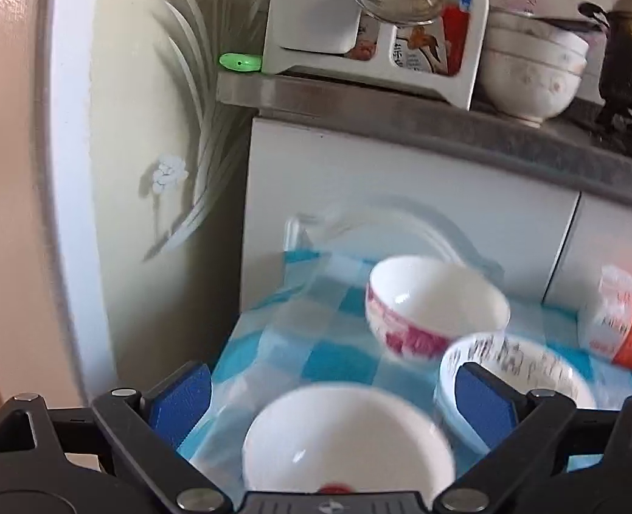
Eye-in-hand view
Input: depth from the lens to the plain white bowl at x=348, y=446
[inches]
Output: 10.2
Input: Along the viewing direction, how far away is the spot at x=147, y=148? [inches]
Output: 19.6
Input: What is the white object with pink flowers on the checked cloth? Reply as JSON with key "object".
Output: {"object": "bowl"}
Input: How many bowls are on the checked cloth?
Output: There are three bowls on the checked cloth.
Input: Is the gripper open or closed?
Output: Open
